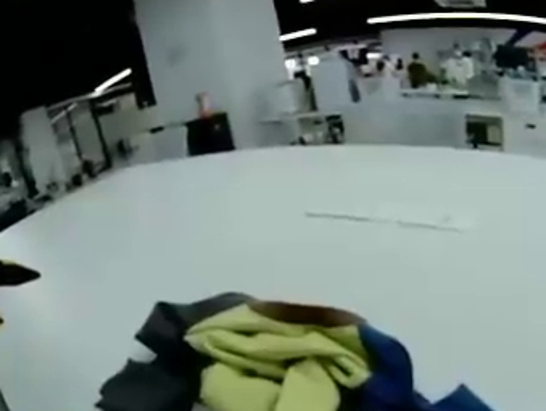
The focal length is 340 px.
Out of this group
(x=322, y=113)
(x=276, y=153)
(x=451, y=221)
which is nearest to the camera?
(x=451, y=221)

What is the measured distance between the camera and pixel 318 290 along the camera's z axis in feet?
1.313

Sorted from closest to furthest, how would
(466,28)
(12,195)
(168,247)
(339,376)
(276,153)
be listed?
1. (339,376)
2. (168,247)
3. (276,153)
4. (12,195)
5. (466,28)

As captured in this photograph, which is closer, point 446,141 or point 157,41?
point 446,141

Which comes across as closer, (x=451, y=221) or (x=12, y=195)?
(x=451, y=221)

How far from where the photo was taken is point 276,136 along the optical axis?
10.712ft

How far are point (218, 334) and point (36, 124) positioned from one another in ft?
19.884

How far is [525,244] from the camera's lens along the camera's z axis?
402 mm

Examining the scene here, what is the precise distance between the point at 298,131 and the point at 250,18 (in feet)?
4.198

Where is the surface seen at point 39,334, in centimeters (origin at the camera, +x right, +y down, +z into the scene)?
(-36.2, 18.1, 41.1)

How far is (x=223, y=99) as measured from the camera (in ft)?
9.733

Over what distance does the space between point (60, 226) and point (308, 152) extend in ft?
2.986

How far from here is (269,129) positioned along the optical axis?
10.550 feet

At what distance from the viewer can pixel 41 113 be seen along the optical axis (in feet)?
15.452

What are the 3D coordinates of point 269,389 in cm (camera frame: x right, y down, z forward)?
(-0.2, 14.1, 23.7)

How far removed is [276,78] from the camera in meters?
3.400

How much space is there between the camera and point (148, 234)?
0.719 m

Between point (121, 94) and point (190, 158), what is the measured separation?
177.17 inches

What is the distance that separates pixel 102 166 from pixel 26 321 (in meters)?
5.735

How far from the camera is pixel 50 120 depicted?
15.970ft

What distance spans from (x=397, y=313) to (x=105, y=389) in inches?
12.61

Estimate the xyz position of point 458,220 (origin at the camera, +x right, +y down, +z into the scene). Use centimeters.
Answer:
(30.7, 1.2, 51.2)

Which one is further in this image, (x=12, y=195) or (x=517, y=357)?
(x=12, y=195)
